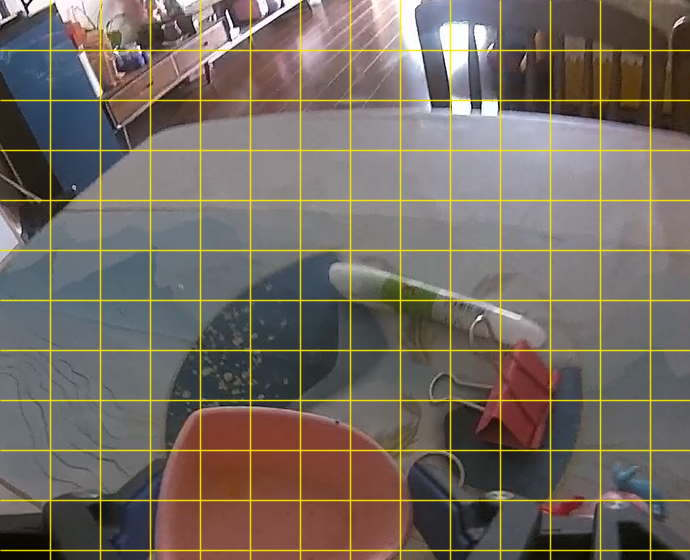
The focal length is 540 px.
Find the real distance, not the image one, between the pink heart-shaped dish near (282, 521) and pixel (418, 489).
1.3 in.

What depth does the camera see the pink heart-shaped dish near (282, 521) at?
4.8 in.

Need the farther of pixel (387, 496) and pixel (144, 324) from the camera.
Pixel (144, 324).

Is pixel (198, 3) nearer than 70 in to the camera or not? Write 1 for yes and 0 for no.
0

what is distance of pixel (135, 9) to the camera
105.2 in.

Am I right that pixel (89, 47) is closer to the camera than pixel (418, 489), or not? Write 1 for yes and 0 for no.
0

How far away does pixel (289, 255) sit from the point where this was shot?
15.6 in.

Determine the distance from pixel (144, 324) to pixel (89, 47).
95.1 in.

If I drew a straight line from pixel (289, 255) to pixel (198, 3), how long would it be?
122.3 in.

